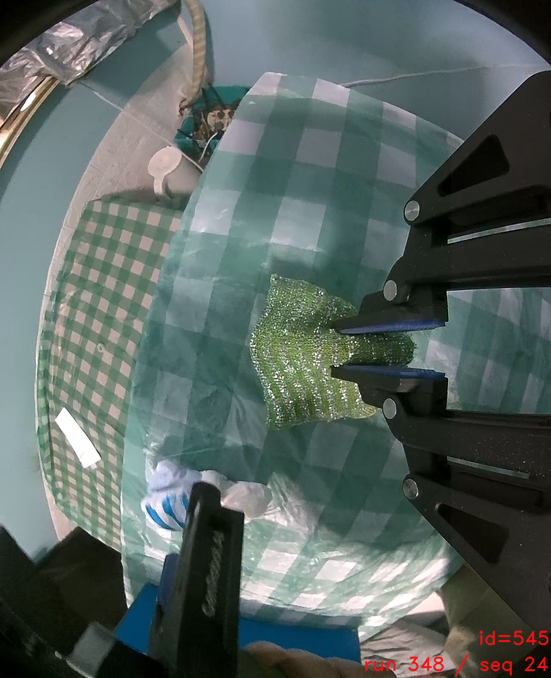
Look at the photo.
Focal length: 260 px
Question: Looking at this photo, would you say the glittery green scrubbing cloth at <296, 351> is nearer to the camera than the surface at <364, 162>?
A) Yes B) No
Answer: A) Yes

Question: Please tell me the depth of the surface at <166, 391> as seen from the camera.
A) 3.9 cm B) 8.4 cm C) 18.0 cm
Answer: C) 18.0 cm

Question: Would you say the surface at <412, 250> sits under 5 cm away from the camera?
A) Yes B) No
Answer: B) No

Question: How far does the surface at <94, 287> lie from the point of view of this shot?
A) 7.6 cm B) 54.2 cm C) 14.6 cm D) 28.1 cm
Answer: B) 54.2 cm

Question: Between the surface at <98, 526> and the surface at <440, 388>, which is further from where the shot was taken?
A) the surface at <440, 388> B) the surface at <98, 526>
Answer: B) the surface at <98, 526>

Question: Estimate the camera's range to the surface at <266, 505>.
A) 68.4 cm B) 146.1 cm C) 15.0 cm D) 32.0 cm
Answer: C) 15.0 cm

